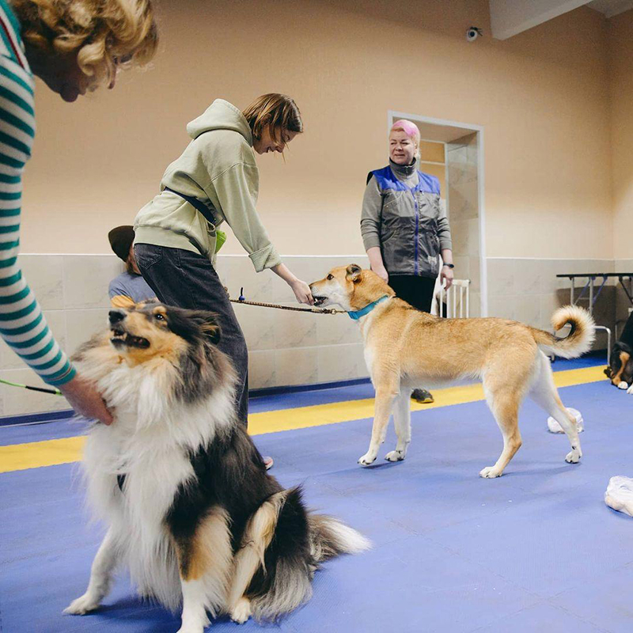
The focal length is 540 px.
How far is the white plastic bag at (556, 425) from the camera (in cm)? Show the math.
Edge pixels: (547, 421), (583, 421)
Actual size ≈ 21.8 cm
Apparent size = 583 - 547 = 36 px
Distance = focal length · actual size / apparent size = 540 · 21.8 / 36 = 327.0 cm
